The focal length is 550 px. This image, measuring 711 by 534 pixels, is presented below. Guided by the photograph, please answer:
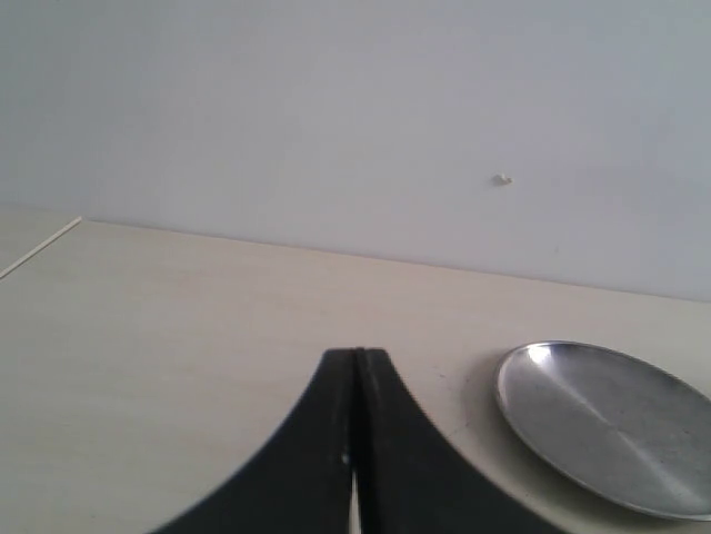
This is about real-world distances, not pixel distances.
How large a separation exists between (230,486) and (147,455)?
0.353 m

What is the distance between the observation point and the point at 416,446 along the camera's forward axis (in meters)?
0.079

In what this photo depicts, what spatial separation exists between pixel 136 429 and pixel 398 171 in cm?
40.7

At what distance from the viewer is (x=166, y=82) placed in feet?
2.087

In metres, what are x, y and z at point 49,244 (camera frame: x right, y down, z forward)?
(-0.356, 0.002, 0.647)

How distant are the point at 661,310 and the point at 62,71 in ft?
2.508

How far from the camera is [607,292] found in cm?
70.2

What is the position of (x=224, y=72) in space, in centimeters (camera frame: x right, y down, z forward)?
(-14.6, -19.3, 62.7)

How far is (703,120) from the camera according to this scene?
2.028 feet

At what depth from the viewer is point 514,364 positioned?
0.499m

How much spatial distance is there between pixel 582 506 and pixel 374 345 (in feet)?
0.718

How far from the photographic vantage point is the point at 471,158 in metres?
0.653

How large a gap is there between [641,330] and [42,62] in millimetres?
745

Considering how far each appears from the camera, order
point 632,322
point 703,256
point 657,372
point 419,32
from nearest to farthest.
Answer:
1. point 657,372
2. point 419,32
3. point 632,322
4. point 703,256

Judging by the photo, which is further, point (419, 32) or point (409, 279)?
point (409, 279)

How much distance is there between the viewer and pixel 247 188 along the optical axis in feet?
2.257

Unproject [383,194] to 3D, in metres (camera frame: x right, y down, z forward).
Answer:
(0.038, -0.060, 0.679)

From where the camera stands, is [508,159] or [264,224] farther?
[264,224]

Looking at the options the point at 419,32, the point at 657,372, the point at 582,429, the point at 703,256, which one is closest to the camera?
the point at 582,429

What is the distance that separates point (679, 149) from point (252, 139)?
1.627ft

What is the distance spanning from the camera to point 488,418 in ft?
1.472

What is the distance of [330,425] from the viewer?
0.084m

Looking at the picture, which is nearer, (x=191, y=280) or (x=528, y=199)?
(x=191, y=280)
